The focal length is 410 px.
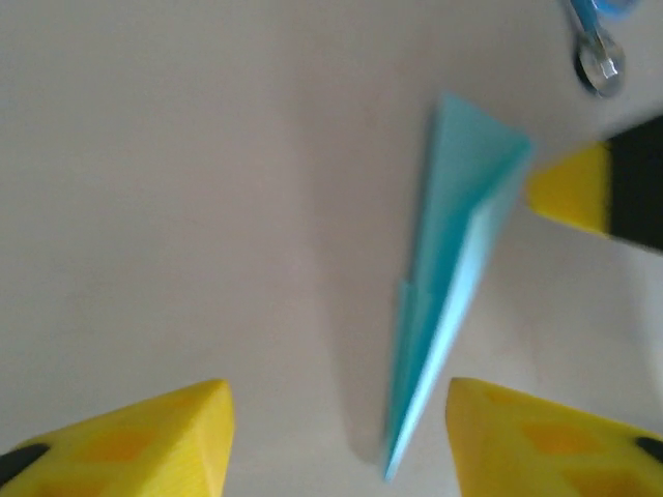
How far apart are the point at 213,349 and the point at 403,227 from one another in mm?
108

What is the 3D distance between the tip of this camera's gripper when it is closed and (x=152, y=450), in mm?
43

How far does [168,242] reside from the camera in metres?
0.15

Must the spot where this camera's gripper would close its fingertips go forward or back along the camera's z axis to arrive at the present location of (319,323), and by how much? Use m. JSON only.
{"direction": "forward", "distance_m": 0.090}

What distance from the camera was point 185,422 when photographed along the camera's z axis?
70 millimetres

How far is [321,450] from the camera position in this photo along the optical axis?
183 millimetres

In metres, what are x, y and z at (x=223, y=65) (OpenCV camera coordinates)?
(-0.045, -0.075, 0.166)

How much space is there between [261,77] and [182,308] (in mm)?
101

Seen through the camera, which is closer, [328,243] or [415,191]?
[328,243]

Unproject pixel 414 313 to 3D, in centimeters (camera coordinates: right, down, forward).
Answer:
(4.2, 3.3, 20.8)

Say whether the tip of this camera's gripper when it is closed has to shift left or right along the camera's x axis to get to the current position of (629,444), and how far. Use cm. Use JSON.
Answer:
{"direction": "right", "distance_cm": 4.3}

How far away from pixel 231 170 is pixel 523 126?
0.19 metres

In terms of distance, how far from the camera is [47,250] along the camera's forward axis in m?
0.14

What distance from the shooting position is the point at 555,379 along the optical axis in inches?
10.28

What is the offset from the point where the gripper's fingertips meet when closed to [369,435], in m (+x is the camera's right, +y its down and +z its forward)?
(0.016, 0.055, 0.101)

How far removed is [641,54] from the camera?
12.67 inches

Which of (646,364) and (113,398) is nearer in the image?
(113,398)

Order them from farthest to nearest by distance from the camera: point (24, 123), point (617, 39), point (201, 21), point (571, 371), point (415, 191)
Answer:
point (617, 39), point (571, 371), point (415, 191), point (201, 21), point (24, 123)

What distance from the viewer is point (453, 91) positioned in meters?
0.23

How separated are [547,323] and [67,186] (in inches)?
10.53

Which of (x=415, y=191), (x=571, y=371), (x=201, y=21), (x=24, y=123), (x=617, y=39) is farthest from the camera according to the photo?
(x=617, y=39)

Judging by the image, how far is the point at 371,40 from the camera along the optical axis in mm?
201

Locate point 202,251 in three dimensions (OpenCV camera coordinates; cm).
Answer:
(-5.1, 0.1, 16.1)

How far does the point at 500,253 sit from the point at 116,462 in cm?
22.5

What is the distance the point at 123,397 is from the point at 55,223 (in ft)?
0.22

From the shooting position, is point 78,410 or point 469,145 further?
point 469,145

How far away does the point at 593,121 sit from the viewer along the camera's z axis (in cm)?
28.8
